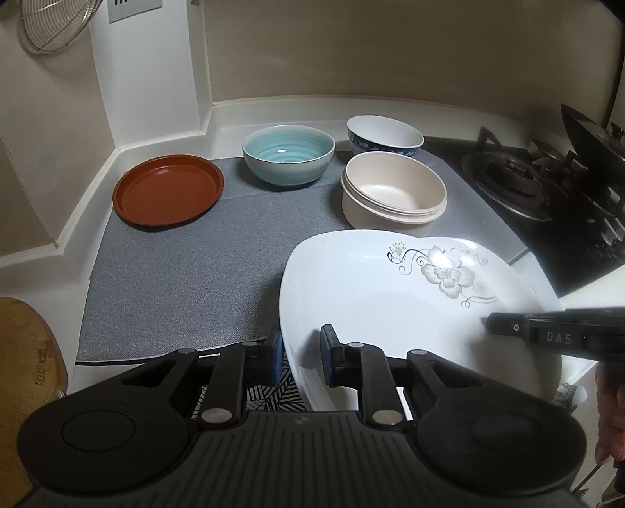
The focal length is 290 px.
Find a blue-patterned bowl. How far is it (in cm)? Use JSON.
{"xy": [385, 135], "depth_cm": 41.6}
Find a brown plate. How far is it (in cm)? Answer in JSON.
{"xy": [168, 190], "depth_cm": 33.9}
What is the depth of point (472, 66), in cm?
47.7
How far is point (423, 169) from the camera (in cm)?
32.4
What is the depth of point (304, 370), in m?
0.136
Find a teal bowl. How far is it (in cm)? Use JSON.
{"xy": [288, 154], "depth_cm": 39.4}
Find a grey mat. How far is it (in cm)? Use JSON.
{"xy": [195, 273], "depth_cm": 26.3}
